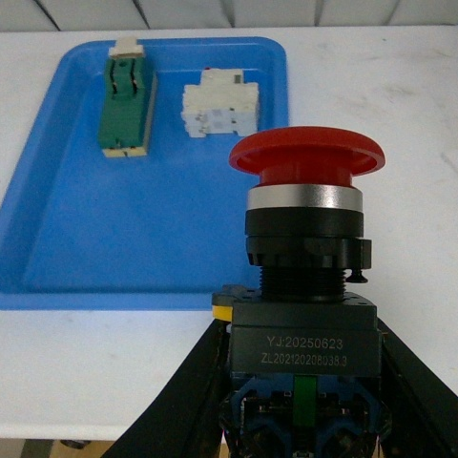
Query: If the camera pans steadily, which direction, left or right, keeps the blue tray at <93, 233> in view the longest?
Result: Left
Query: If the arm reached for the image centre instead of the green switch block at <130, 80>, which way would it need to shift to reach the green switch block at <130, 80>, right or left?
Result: Left
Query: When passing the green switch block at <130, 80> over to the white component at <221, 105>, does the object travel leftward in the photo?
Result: No
